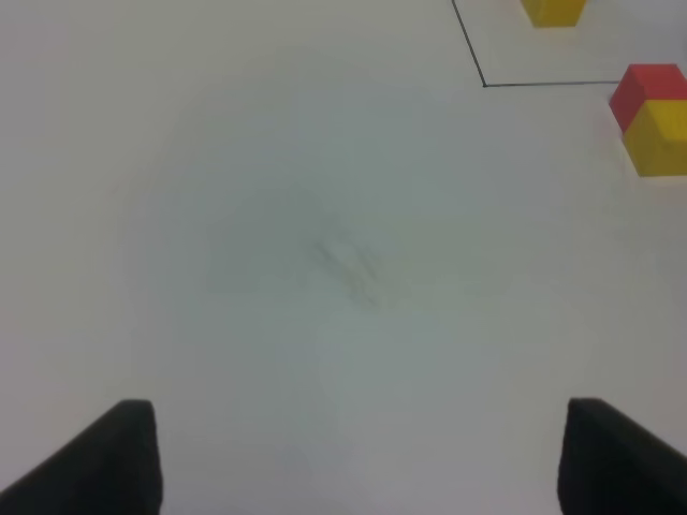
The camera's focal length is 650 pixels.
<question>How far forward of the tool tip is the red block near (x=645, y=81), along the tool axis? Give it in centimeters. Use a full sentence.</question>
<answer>The forward distance from the fingertips along the approach axis to the red block near (x=645, y=81) is 34.8 centimeters.</answer>
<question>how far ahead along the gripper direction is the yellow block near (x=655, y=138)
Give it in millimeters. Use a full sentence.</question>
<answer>The approach-axis offset between the TCP and the yellow block near (x=655, y=138) is 316 millimeters.</answer>
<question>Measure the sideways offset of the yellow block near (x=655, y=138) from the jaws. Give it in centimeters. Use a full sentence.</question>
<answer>The lateral shift required before the jaws line up with the yellow block near (x=655, y=138) is 19.5 centimeters right.</answer>
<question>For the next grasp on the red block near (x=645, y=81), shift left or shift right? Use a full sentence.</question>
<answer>To grasp the red block near (x=645, y=81), the jaws have to slide right.</answer>
